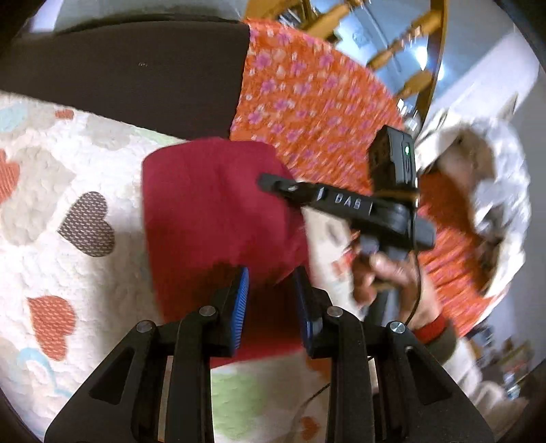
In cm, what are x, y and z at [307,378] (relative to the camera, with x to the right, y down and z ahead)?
(5.7, 23.5, 25.5)

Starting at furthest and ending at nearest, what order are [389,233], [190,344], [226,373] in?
[226,373] → [389,233] → [190,344]

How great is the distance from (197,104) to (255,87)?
0.113 metres

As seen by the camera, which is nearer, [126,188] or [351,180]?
[126,188]

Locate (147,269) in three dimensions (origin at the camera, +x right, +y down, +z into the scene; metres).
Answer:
(-0.138, 0.051, 0.204)

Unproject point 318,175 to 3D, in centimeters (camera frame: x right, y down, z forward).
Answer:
(15.2, -15.4, 64.1)

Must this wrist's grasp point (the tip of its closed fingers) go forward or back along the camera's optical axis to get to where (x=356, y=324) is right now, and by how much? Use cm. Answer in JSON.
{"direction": "back", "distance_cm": 6.5}

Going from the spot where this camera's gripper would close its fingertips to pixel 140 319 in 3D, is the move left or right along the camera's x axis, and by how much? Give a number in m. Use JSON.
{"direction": "left", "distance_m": 0.133}

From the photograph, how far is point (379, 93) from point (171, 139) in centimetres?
48.9

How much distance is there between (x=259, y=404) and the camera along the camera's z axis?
18.7 cm

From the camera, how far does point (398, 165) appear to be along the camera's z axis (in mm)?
158

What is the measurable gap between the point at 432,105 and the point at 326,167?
26.58 inches

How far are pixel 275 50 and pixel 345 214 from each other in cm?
32.6

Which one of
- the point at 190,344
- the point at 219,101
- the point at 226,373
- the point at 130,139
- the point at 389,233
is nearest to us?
the point at 190,344

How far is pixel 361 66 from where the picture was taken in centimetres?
32.9

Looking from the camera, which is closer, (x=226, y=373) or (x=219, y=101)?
(x=226, y=373)

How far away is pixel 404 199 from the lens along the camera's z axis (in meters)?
0.155

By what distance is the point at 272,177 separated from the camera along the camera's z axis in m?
0.189

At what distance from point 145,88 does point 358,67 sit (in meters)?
0.421

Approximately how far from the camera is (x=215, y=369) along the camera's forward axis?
0.613ft

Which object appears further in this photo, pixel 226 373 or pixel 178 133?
pixel 178 133

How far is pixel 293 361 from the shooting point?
25.8 centimetres

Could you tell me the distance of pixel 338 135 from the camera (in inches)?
19.87

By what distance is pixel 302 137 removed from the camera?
0.486 m

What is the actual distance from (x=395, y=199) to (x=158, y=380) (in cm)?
19.8

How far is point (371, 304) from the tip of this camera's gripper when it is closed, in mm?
126

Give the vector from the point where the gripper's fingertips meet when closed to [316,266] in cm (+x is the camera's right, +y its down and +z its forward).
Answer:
(10.1, 6.0, 31.8)
